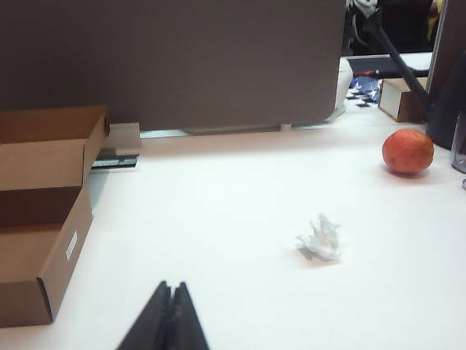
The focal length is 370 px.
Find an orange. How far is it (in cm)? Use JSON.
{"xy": [409, 148], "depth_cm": 60.3}
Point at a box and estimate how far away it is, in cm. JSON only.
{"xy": [399, 103], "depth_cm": 84.2}
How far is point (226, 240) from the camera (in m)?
0.50
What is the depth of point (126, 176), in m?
0.67
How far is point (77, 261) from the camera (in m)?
0.47
